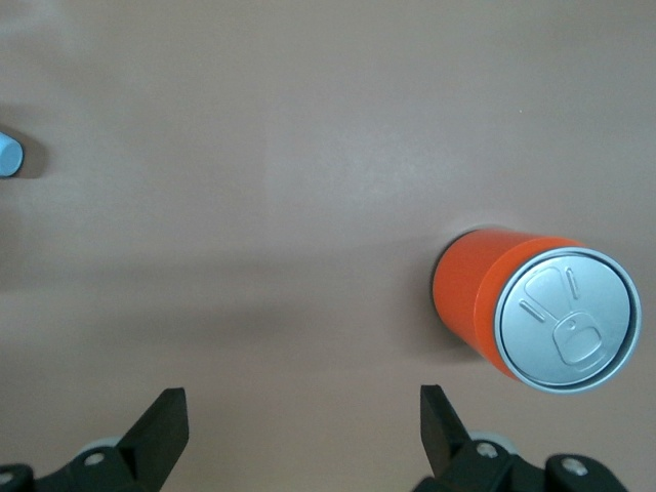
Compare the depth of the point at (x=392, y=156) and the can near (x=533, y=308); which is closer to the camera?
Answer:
The nearer one is the can near (x=533, y=308).
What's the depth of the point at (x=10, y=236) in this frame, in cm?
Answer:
Approximately 59.1cm.
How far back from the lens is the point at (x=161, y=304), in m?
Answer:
That's 0.612m.
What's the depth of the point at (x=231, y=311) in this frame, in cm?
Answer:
It's 61.8cm away.
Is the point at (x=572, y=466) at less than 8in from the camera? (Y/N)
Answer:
Y
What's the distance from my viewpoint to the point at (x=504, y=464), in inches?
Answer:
About 3.9in from the camera.
